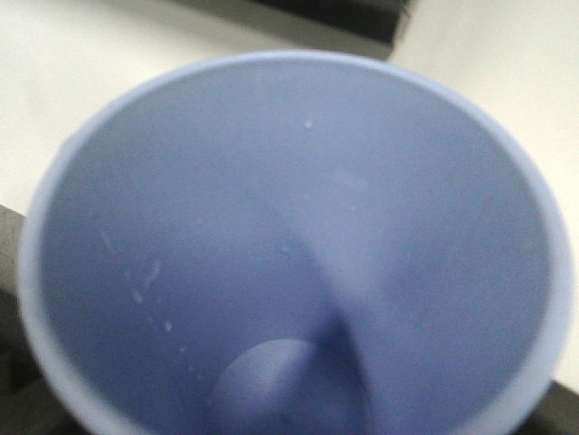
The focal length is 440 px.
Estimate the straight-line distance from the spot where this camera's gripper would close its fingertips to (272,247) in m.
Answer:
0.02

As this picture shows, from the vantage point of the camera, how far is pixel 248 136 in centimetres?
11.1

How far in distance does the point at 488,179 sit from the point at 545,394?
3.9cm

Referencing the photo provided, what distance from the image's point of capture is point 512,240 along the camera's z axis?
7.8cm

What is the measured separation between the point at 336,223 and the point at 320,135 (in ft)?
0.08

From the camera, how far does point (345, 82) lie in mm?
112

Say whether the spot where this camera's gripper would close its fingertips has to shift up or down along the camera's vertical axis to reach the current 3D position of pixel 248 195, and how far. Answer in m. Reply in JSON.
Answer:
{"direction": "up", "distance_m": 0.035}

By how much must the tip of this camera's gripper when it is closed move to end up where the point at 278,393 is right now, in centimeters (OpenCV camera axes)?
(-0.5, 2.8, 2.6)

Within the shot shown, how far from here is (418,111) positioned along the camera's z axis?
104 millimetres

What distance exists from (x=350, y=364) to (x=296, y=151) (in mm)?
74

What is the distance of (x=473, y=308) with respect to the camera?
0.275ft

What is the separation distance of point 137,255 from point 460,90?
1.038 feet

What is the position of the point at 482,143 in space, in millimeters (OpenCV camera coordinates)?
(38, -13, 88)

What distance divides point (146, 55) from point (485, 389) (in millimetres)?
423

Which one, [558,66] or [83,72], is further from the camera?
[83,72]

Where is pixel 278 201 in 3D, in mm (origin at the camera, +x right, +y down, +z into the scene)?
(-4, -2, 123)

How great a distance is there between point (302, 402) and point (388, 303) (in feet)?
0.16

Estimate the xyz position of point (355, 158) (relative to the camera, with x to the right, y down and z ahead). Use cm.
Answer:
(1.7, -1.3, 11.8)

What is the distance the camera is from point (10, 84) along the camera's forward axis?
473 millimetres

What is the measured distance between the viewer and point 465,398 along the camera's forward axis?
0.07 metres

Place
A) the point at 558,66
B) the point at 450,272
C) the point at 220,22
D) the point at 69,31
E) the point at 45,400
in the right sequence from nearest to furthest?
the point at 45,400, the point at 450,272, the point at 558,66, the point at 220,22, the point at 69,31

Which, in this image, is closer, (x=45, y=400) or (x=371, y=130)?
(x=45, y=400)

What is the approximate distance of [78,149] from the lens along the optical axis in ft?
0.26

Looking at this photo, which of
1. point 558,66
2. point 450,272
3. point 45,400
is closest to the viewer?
point 45,400

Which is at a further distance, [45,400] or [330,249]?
[330,249]

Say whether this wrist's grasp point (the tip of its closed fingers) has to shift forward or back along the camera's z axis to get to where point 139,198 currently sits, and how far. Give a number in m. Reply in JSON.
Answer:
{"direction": "back", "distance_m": 0.024}

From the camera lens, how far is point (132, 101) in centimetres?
9.0
